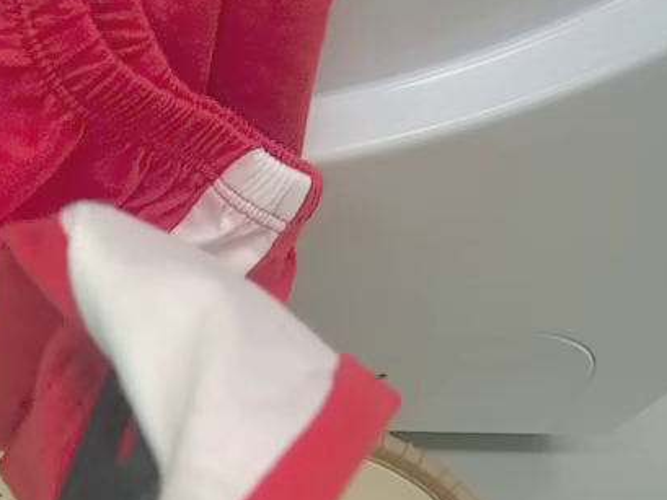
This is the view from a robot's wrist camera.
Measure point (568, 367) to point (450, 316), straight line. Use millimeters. About 80mm apart.
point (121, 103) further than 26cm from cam no
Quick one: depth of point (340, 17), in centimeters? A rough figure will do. It's about 22cm away.
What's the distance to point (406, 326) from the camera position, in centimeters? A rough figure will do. Somewhere near 34cm.
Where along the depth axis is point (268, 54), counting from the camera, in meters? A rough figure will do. The camera is 0.18m from point (268, 54).
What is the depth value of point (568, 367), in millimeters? About 387mm.
